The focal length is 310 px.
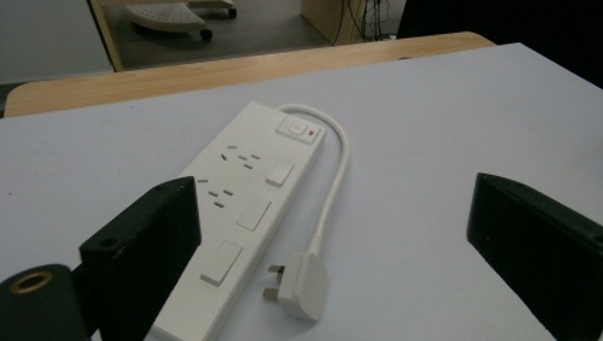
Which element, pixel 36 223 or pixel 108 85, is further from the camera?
pixel 108 85

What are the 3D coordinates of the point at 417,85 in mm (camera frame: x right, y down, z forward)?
(162, -119, 431)

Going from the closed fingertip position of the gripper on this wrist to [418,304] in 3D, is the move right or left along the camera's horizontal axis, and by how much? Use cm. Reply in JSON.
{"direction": "right", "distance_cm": 7.5}

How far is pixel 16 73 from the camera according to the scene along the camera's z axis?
1.174 metres

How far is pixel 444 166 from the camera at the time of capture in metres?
0.326

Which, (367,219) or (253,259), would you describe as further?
(367,219)

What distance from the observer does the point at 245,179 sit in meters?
0.249

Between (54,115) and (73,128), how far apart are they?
0.029 m

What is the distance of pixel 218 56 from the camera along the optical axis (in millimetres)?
1549

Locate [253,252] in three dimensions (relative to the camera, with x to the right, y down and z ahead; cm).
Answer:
(-3.2, 5.5, 20.9)

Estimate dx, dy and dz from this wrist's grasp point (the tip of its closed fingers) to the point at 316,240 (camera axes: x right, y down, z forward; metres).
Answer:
(0.001, 0.042, 0.102)

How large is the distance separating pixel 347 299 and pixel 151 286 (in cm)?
17.5

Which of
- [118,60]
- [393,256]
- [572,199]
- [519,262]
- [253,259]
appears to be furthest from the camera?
[118,60]

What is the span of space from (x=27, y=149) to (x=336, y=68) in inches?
15.20

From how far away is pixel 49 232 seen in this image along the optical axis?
22.5 cm

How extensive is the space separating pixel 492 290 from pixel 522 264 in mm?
200

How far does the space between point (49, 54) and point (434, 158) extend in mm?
1463

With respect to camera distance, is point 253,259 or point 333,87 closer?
point 253,259

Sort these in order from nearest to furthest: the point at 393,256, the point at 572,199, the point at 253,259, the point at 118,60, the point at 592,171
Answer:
the point at 253,259 < the point at 393,256 < the point at 572,199 < the point at 592,171 < the point at 118,60

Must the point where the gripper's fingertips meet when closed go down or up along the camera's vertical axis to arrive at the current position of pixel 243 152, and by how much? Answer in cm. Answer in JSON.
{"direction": "up", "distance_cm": 2.3}

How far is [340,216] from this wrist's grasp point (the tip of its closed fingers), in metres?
0.159

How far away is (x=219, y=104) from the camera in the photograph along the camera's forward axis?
34.9 cm

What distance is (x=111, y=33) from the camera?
131.1 centimetres

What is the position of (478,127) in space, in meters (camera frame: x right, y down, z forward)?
(0.221, -0.055, 0.383)

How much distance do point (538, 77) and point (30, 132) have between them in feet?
2.243

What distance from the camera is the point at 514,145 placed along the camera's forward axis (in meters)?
0.368

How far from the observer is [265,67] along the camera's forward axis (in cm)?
45.3
